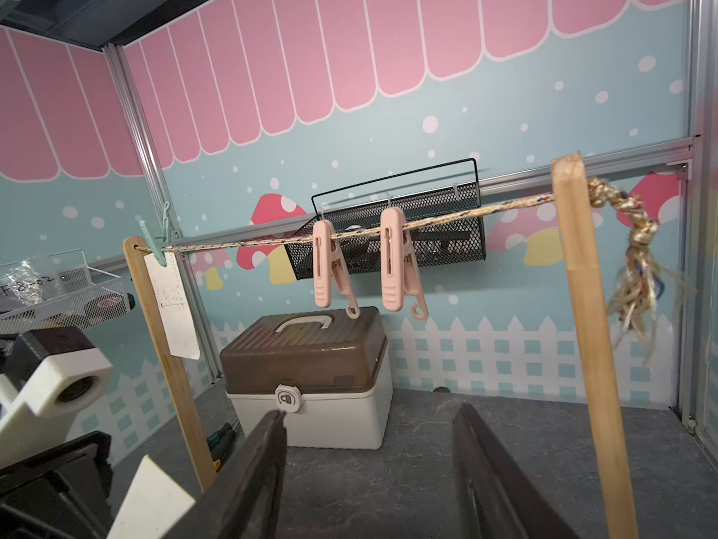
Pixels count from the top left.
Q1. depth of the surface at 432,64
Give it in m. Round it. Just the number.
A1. 0.57

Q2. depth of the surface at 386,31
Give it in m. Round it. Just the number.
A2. 0.59

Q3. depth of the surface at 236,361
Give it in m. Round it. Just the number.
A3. 0.62

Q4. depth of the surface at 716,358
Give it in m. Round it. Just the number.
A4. 0.48

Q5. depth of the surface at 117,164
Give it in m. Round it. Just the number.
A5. 0.82

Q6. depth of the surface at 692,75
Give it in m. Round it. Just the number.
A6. 0.43

